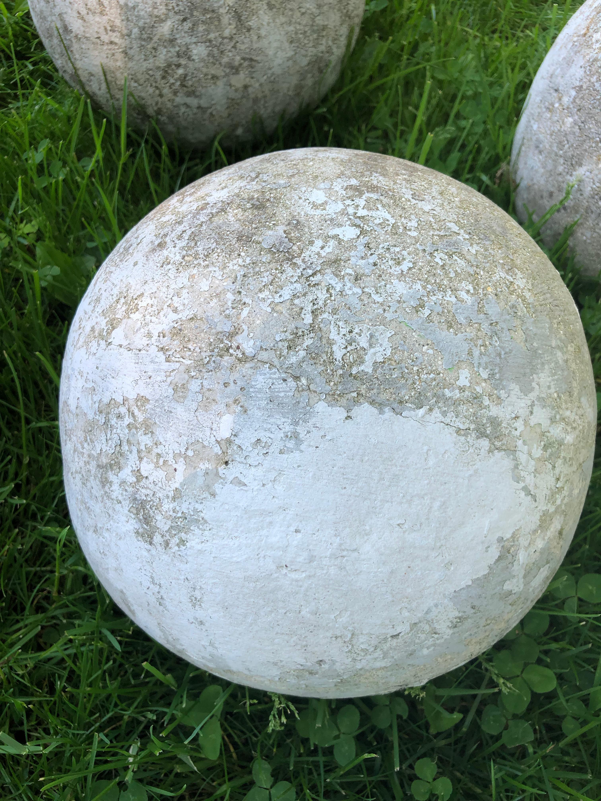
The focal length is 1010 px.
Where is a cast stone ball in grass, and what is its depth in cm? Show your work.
Position in the image: (324, 424)
Edges: (304, 693), (348, 152)
Span in the image = sqrt((348 - 304)**2 + (693 - 152)**2) = 543 px
Physical span ~ 24.5 cm
Depth = focal length * physical span / span in the image = 1010 * 24.5 / 543 = 45.6 cm
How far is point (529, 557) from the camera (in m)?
0.472
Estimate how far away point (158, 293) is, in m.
0.471
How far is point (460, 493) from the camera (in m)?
0.447
